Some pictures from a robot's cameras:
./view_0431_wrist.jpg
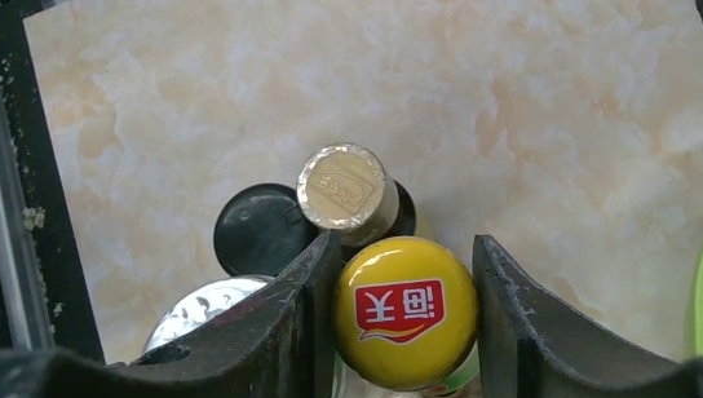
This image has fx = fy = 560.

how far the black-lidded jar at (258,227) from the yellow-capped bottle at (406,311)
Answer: About 114 millimetres
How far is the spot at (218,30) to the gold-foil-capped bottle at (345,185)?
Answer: About 246 millimetres
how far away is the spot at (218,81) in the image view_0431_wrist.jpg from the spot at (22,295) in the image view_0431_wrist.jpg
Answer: About 169 millimetres
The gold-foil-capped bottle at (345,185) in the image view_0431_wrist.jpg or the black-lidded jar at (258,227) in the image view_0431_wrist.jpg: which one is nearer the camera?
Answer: The gold-foil-capped bottle
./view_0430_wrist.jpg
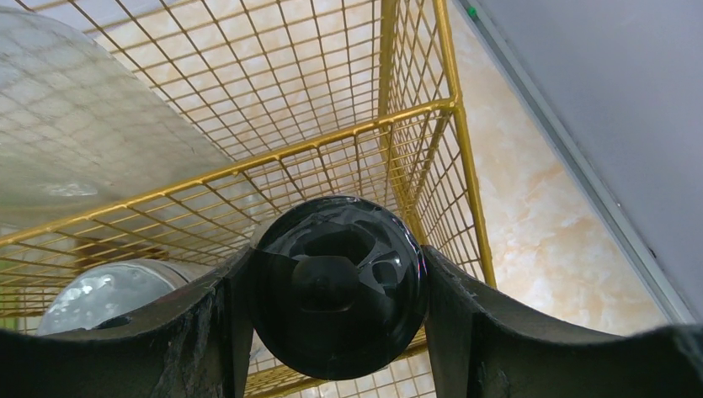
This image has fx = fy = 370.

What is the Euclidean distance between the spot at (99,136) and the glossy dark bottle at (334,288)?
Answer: About 90 millimetres
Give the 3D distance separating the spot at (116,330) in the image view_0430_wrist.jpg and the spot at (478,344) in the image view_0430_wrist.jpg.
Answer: About 73 millimetres
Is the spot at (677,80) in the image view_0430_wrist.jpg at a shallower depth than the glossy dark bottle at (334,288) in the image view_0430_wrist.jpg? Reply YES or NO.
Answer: NO
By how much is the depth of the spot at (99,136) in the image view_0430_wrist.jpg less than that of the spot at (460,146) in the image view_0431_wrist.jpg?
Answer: 206 millimetres
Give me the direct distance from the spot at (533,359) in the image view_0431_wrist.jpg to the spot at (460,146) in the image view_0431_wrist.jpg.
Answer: About 260 millimetres
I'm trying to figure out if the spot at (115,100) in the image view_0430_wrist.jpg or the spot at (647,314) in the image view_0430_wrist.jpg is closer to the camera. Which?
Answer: The spot at (115,100) in the image view_0430_wrist.jpg
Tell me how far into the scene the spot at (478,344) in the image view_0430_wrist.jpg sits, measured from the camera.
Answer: About 81 millimetres
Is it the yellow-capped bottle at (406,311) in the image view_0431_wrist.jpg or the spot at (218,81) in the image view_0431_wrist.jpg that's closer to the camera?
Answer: The yellow-capped bottle at (406,311) in the image view_0431_wrist.jpg
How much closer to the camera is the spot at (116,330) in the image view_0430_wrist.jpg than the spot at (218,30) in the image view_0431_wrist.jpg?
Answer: 309 millimetres
